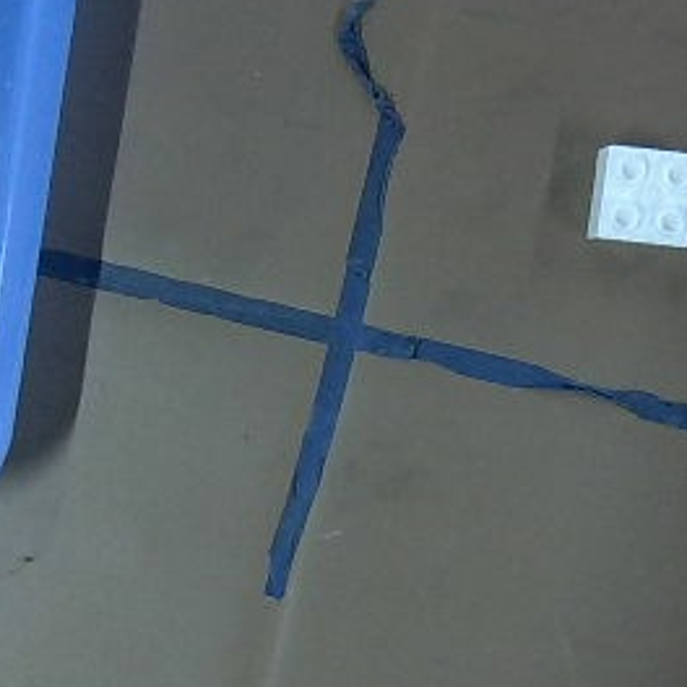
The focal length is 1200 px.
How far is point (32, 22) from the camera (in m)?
0.392
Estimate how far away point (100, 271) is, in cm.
43.2
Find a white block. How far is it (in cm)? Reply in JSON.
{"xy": [646, 188], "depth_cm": 40.6}
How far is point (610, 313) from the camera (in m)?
0.431
